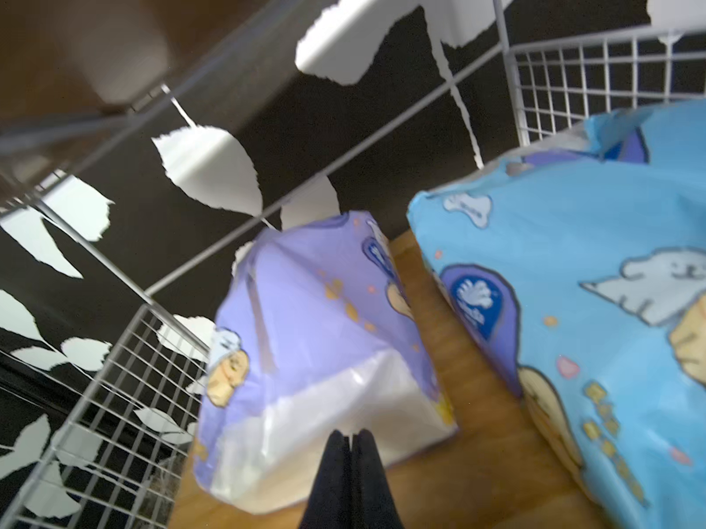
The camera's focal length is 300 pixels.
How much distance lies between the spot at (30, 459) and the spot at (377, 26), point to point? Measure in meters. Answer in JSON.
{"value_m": 0.727}

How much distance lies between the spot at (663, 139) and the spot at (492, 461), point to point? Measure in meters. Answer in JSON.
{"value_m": 0.113}

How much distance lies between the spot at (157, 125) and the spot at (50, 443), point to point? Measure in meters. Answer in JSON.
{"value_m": 0.556}

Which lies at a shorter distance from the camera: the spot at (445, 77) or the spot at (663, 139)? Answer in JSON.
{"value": "spot at (663, 139)"}

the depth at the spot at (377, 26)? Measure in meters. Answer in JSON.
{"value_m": 0.219}

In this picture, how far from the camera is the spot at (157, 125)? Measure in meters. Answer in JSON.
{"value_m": 0.258}

